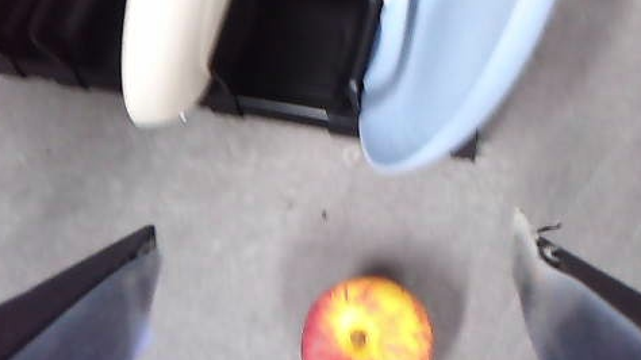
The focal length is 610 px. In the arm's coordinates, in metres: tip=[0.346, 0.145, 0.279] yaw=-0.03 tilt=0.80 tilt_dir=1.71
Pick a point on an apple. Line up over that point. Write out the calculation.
Apple: at (367, 340)
Going straight down, the gripper lands at: (401, 328)
Gap right in the picture ≈ -0.018 m
Gap up in the picture ≈ -0.006 m
Picture right, in the arm's axes = (cos(yaw), sin(yaw)) = (cos(-0.03), sin(-0.03)) = (1.000, -0.030)
Picture up, in the arm's axes = (-sin(yaw), cos(yaw)) = (0.030, 1.000)
Move = gap right · picture right + gap up · picture up = -0.018 · (1.000, -0.030) + (-0.006) · (0.030, 1.000) = (-0.018, -0.005) m
Goal = tip + move = (0.346, 0.145) + (-0.018, -0.005) = (0.328, 0.140) m
Length of the move = √((-0.018)² + (-0.005)²) = 0.019 m
Already lined up (within 0.02 m)? 0.019 < 0.02, so yes
